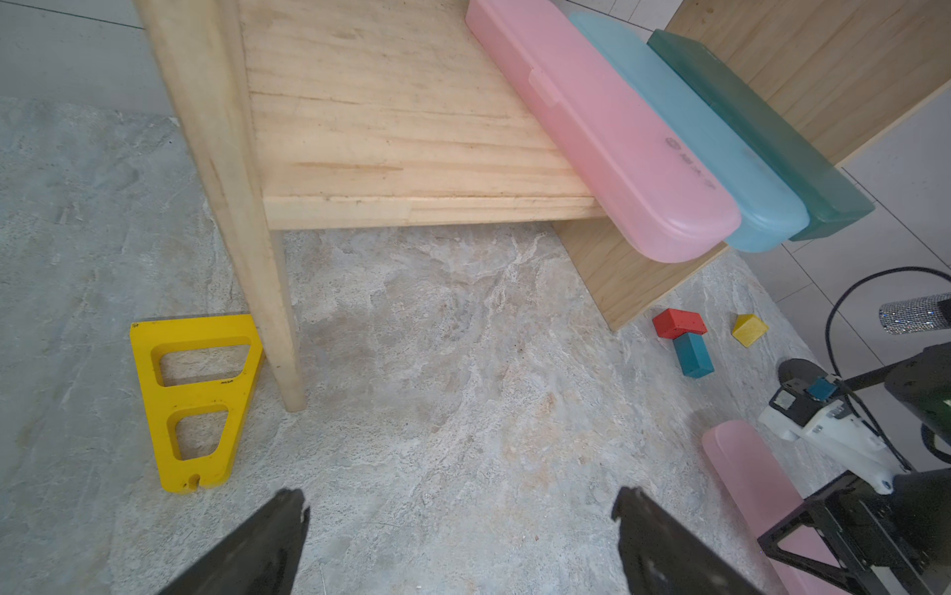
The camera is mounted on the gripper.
For a student exercise: find the displacement, in the gripper frame, from the fingertips to the pink case near column 665, row 201. Answer in centimetres. Count right and up and forward as positive. +9.5, +6.1, +9.9
Is the yellow block near column 160, row 337 inside 40 cm of the manipulator's finger tips? Reply YES or NO. YES.
